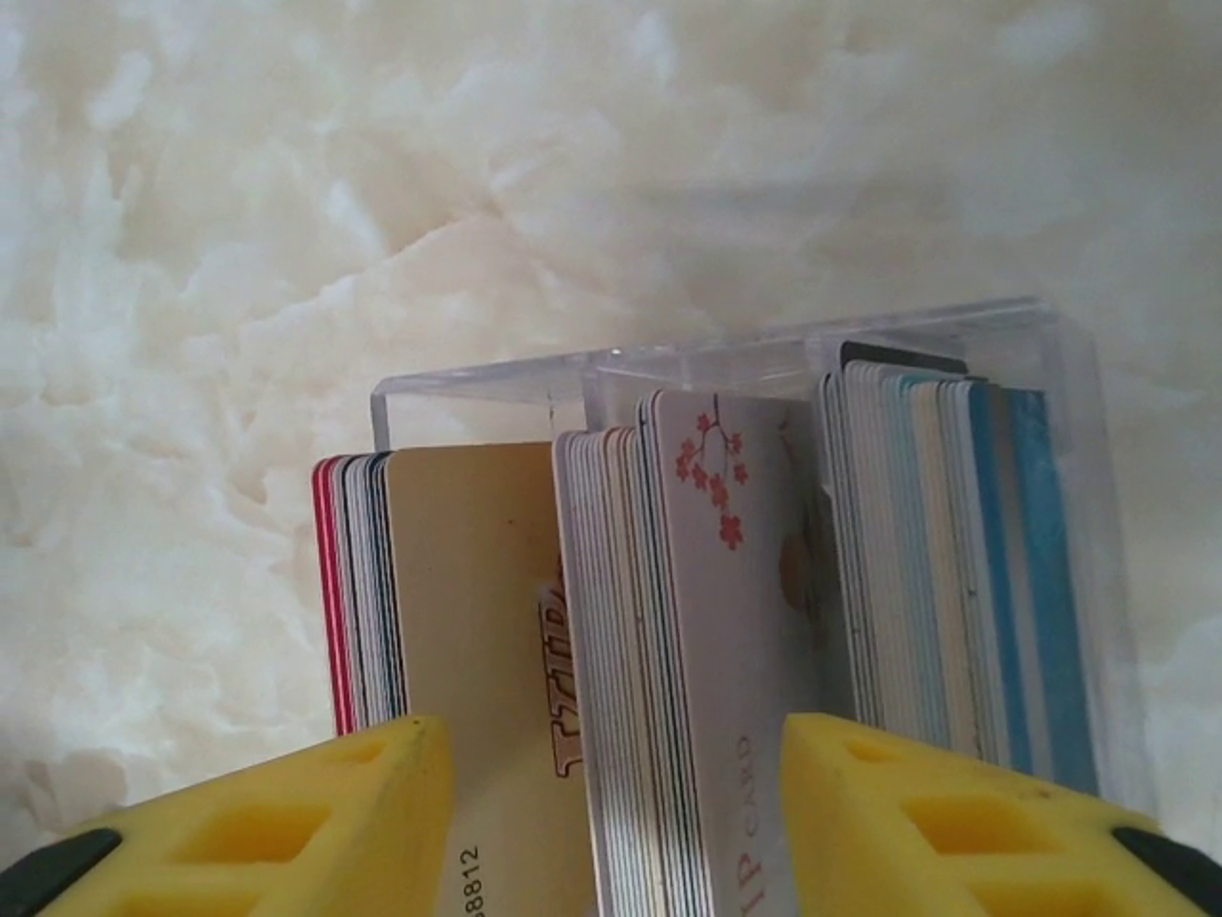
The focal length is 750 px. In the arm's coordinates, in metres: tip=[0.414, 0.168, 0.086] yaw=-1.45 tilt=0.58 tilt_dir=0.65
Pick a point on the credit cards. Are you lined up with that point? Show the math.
Credit cards: pixel (611, 631)
Going straight down, the gripper lands at: (626, 739)
Error right in the image ≈ -0.002 m
Error up in the image ≈ 0.013 m
Image right, in the arm's axes = (cos(yaw), sin(yaw)) = (cos(-1.45), sin(-1.45)) = (0.121, -0.993)
Image up, in the arm's axes = (-sin(yaw), cos(yaw)) = (0.993, 0.121)
Move = error right * image right + error up * image up = -0.002 * (0.121, -0.993) + 0.013 * (0.993, 0.121) = (0.013, 0.004) m
Target = tip + move = (0.414, 0.168) + (0.013, 0.004) = (0.427, 0.172) m
Distance to move = sqrt(0.013^2 + 0.004^2) = 0.014 m
Lined up (within 0.02 m)? 0.014 < 0.02, so yes
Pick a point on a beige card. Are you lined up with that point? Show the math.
Beige card: pixel (466, 614)
Going straight down, the gripper lands at: (626, 739)
Error right in the image ≈ -0.024 m
Error up in the image ≈ 0.015 m
Image right, in the arm's axes = (cos(yaw), sin(yaw)) = (cos(-1.45), sin(-1.45)) = (0.121, -0.993)
Image up, in the arm's axes = (-sin(yaw), cos(yaw)) = (0.993, 0.121)
Move = error right * image right + error up * image up = -0.024 * (0.121, -0.993) + 0.015 * (0.993, 0.121) = (0.012, 0.026) m
Target = tip + move = (0.414, 0.168) + (0.012, 0.026) = (0.426, 0.194) m
Distance to move = sqrt(0.012^2 + 0.026^2) = 0.029 m
Lined up (within 0.02 m)? 0.029 >= 0.02, so no
